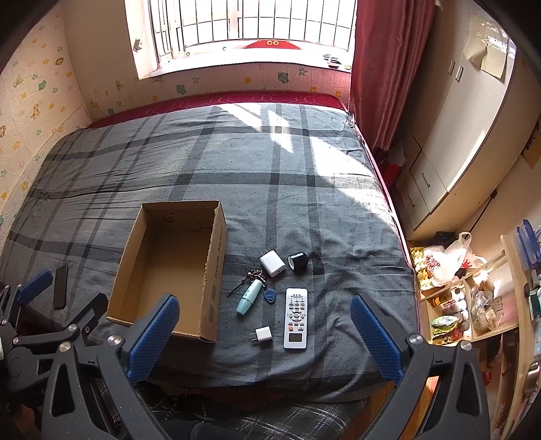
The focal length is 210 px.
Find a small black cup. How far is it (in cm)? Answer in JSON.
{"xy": [298, 261], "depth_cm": 47.7}
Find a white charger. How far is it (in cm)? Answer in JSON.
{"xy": [271, 263], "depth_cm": 48.4}
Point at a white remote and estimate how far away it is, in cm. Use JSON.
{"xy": [297, 317], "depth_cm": 42.1}
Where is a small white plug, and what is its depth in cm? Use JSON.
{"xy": [263, 335], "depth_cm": 39.3}
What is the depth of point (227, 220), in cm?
57.3
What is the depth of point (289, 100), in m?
1.05
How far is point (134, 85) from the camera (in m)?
1.01
